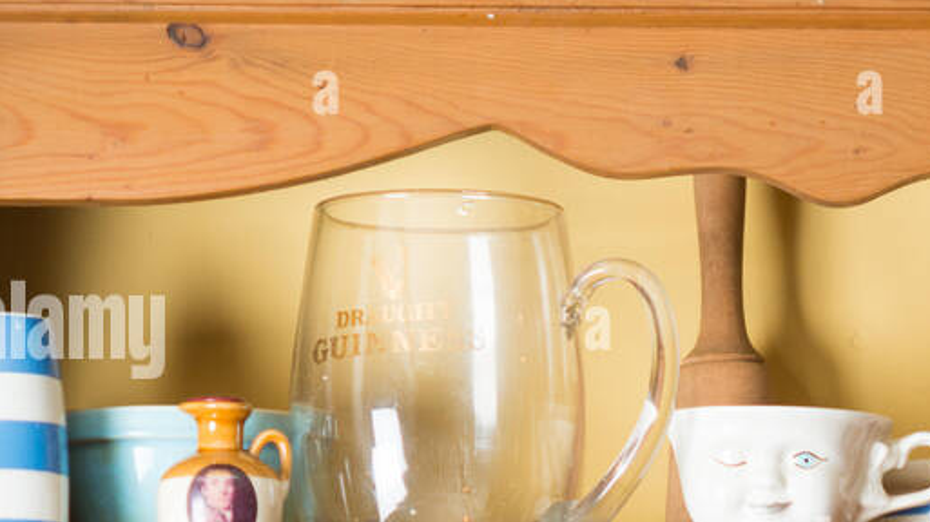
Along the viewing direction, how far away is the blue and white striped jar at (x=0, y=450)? Roughly 1.37 m from the viewpoint.
